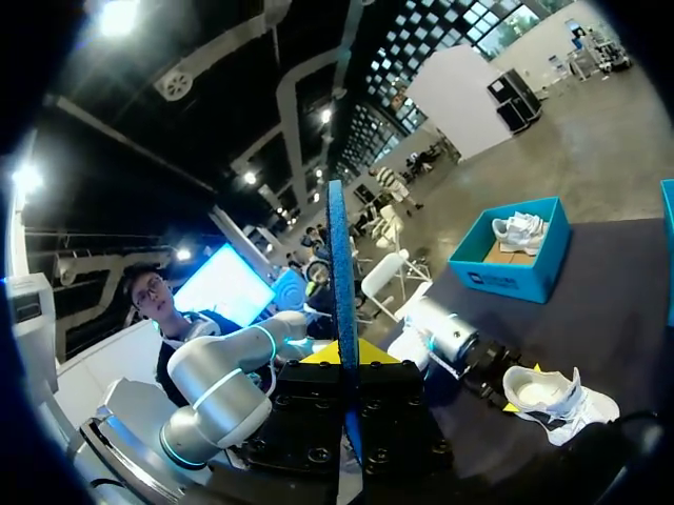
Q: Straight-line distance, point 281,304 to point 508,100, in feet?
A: Just about 20.9 ft.
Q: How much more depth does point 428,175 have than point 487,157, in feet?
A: It's 7.5 ft deeper.
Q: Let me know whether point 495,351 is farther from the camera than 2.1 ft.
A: No
